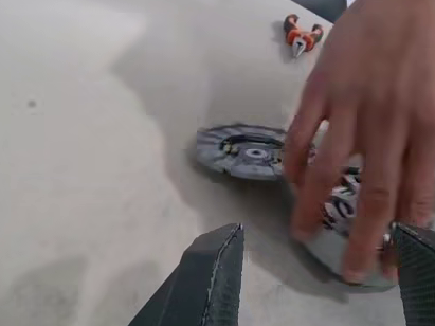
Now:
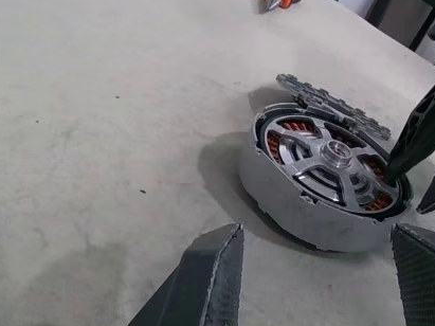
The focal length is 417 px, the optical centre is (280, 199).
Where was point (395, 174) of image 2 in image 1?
moved
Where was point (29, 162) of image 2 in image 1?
[107, 245]
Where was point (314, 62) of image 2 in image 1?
hidden
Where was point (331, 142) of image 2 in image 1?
moved
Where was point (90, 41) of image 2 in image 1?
[141, 116]
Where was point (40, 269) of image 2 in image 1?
out of view
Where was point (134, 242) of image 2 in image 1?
hidden
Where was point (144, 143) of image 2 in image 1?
[202, 212]
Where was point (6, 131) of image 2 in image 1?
[85, 217]
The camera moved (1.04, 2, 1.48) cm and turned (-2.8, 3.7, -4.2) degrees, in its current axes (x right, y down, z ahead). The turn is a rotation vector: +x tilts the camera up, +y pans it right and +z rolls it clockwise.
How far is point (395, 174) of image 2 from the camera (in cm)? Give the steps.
In image 1: it moved, so can't triangulate
Depth by eye ≈ 23.3 cm
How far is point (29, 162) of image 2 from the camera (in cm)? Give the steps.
In image 1: (107, 245)
Lens distortion: too large to triangulate
Depth by eye ≈ 16.2 cm
